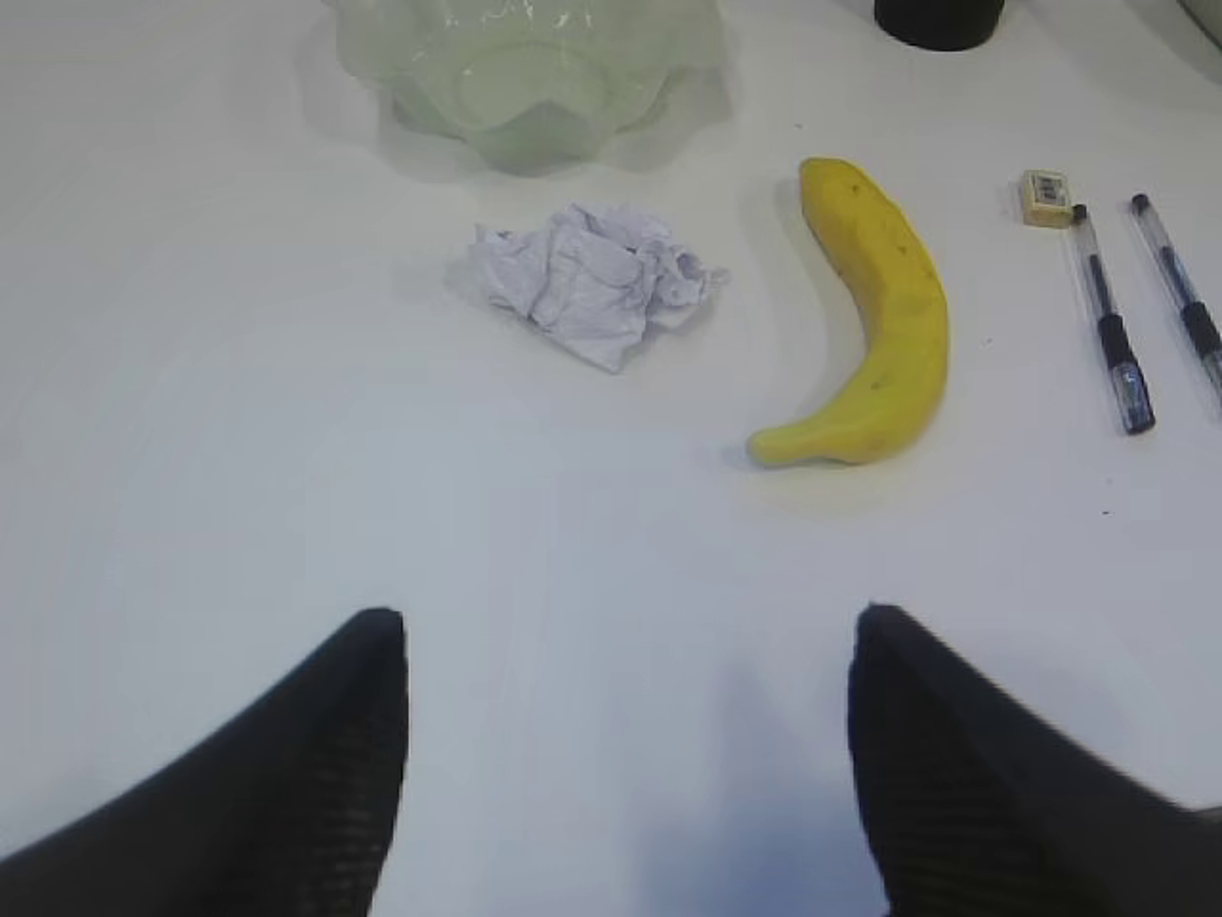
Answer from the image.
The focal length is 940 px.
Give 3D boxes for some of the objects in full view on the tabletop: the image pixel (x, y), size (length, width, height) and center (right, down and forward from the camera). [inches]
yellow banana: [898, 388], [7.0, 2.9, 1.6], [4.5, -2.6, 17.0] in
crumpled white paper: [594, 283], [4.5, 2.0, 1.8], [-0.3, -3.1, 17.1] in

